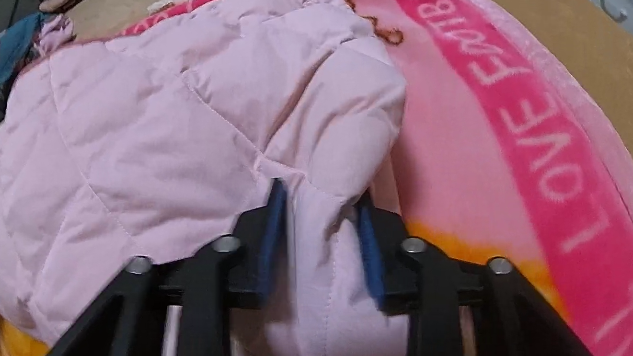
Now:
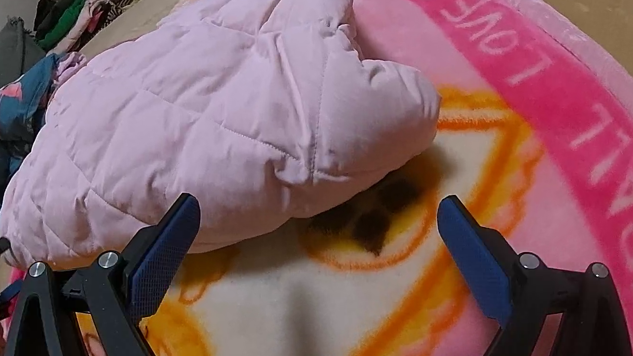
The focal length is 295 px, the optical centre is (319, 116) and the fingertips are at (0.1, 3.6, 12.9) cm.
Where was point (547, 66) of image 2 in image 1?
[603, 229]
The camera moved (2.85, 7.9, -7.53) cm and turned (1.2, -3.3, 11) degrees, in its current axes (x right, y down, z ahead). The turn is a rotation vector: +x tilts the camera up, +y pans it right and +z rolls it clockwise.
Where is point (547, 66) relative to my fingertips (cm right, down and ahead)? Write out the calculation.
Same point in image 1: (603, 229)
Lens distortion: too large to triangulate
Depth by eye ~ 17.6 cm
Right of the camera ~ 17.9 cm
Down from the camera ~ -3.9 cm
From the fingertips = (right, down, depth) - fingertips = (17.9, -3.9, 17.6) - (0.1, 3.6, 12.9) = (17.8, -7.5, 4.7) cm
Between the fingers? no
